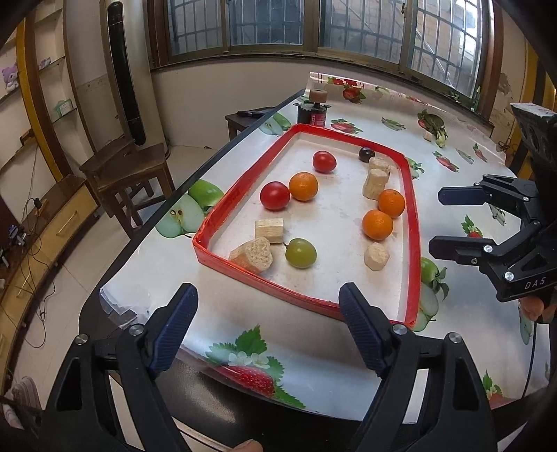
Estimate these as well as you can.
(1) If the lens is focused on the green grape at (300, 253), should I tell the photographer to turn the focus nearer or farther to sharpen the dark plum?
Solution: farther
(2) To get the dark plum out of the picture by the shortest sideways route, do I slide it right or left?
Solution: right
